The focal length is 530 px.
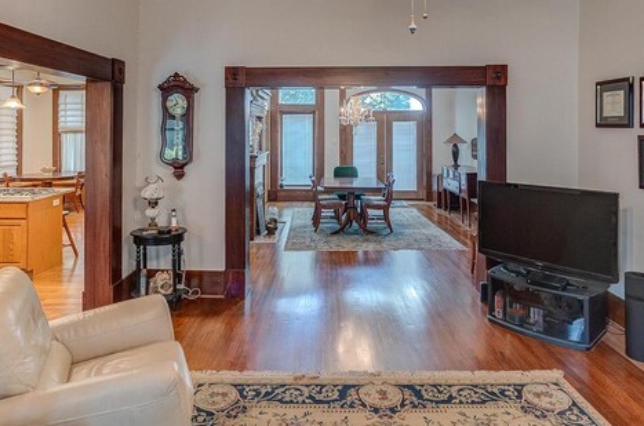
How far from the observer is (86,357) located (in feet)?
8.26

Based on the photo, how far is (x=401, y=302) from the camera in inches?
195

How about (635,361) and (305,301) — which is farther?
(305,301)

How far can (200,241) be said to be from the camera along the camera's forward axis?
5160mm

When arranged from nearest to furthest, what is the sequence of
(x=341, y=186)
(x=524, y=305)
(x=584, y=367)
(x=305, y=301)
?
1. (x=584, y=367)
2. (x=524, y=305)
3. (x=305, y=301)
4. (x=341, y=186)

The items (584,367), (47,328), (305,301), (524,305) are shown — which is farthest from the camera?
(305,301)

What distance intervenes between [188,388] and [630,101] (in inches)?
147

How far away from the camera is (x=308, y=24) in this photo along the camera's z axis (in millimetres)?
4928

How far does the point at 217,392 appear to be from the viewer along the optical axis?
3.07 metres

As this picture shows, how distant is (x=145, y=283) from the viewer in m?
5.09

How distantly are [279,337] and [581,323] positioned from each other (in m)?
2.22

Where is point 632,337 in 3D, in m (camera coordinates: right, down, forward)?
(2.11, 0.84, 3.57)

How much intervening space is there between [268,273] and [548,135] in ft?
10.9

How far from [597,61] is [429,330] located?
8.78ft

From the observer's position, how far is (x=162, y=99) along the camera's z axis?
4985mm

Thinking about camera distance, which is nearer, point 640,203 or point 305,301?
point 640,203

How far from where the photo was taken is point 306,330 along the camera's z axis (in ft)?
13.7

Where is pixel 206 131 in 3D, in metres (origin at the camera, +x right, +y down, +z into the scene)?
(-1.10, -0.77, 5.06)

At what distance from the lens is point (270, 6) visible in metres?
4.95

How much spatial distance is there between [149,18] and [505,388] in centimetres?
432

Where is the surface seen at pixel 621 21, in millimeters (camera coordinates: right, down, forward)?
(2322, -1486, 4104)

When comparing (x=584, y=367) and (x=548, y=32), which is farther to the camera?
(x=548, y=32)

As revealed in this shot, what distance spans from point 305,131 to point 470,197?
5597 mm
